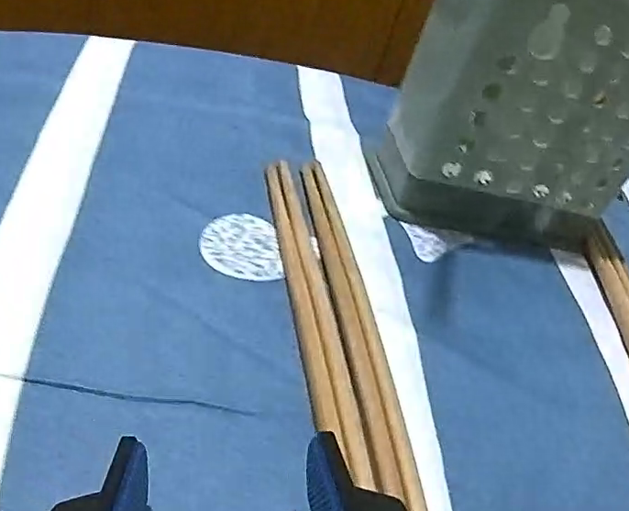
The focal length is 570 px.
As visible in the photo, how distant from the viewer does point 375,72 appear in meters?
1.470

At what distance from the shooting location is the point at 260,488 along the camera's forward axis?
14.8 cm

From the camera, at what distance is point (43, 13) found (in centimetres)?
120.7

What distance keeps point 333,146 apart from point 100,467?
20.8cm

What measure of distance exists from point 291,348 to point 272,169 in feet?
0.336

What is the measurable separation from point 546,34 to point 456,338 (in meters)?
0.128

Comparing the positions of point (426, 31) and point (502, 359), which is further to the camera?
point (426, 31)

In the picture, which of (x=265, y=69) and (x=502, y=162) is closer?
(x=502, y=162)

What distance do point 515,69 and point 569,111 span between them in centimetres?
3.8

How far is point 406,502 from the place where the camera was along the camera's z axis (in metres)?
0.153

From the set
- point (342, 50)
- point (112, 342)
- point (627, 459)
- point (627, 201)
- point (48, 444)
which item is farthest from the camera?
point (342, 50)

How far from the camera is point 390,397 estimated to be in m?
0.177

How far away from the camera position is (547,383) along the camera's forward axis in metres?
0.215

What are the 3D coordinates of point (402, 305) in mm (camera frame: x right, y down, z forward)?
(35, 19, 222)

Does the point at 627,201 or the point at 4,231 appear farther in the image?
the point at 627,201

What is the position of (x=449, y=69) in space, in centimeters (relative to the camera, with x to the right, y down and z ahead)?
(5.8, -7.8, 22.3)

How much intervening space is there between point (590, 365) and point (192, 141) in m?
0.213

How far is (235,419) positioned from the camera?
6.37 inches

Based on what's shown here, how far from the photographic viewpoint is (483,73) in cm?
21.6

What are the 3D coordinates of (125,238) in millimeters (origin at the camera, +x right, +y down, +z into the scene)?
(-70, -7, 202)

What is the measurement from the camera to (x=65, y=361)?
157 millimetres

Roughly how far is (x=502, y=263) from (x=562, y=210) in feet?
0.167

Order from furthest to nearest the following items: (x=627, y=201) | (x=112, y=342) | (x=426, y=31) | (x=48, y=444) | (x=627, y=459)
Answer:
(x=627, y=201) → (x=426, y=31) → (x=627, y=459) → (x=112, y=342) → (x=48, y=444)
